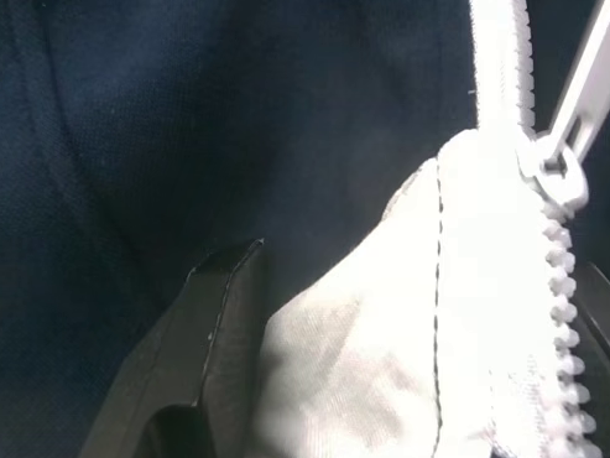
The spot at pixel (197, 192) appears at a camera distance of 3.6 inches.
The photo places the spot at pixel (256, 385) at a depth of 3.5 inches.
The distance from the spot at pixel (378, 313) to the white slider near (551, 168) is 1.4 inches.
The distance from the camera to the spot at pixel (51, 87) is 3.4 inches.
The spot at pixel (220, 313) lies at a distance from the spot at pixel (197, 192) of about 1.1 inches.
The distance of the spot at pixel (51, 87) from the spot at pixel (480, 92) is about 2.9 inches.
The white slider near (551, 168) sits 2.9 inches from the camera.
